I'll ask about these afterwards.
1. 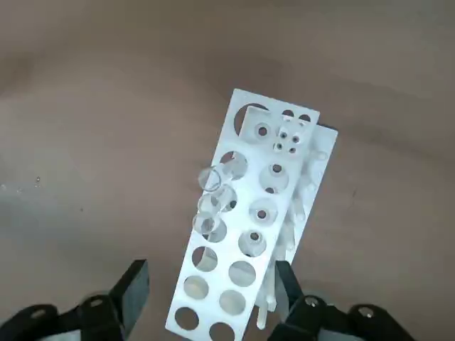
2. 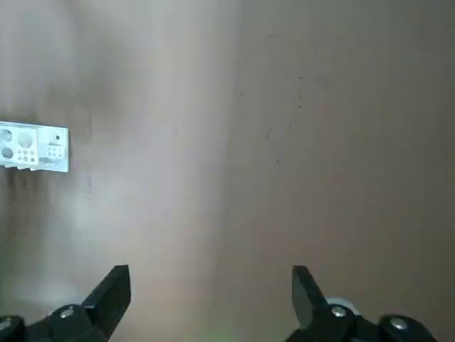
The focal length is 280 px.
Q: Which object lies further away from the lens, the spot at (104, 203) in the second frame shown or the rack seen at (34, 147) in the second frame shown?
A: The spot at (104, 203) in the second frame shown
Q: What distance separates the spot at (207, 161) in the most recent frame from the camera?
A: Approximately 59.2 cm
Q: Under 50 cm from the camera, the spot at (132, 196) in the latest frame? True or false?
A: False
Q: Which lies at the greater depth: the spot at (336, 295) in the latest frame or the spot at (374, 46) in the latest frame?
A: The spot at (336, 295) in the latest frame
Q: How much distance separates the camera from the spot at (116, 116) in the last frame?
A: Approximately 59.1 cm
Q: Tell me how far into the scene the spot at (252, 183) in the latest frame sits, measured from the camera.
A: Approximately 59.2 cm
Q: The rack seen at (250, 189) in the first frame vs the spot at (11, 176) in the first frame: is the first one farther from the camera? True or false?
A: False
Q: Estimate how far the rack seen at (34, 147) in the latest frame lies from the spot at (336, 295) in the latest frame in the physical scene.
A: Approximately 70.5 cm
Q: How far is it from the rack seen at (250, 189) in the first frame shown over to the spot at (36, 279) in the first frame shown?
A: Approximately 36.0 cm
